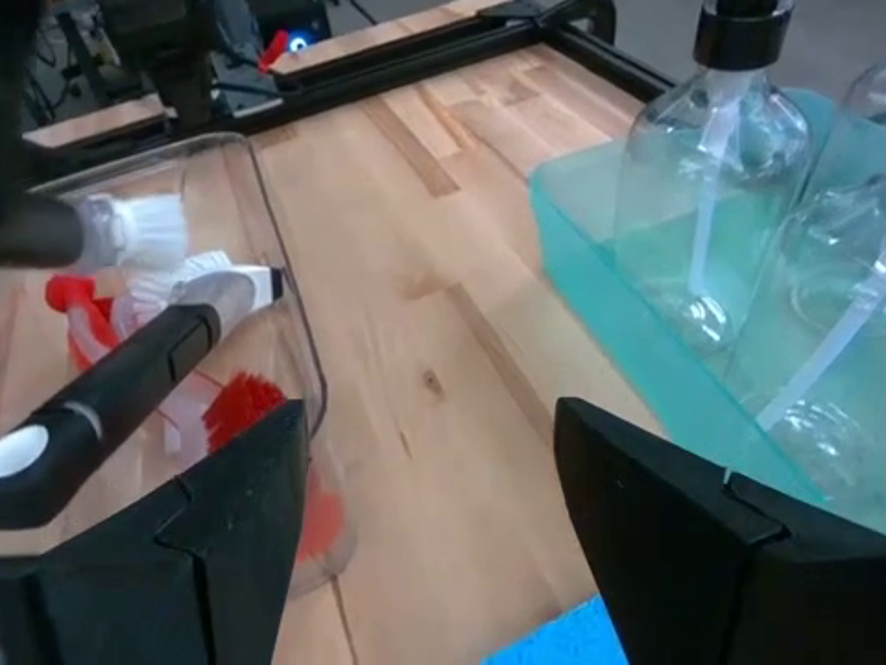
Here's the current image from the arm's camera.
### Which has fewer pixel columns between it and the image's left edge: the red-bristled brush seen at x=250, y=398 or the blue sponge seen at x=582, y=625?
The red-bristled brush.

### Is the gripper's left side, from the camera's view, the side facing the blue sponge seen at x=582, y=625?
No.

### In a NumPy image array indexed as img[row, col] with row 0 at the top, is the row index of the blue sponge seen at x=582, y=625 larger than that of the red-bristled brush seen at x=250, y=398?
Yes.

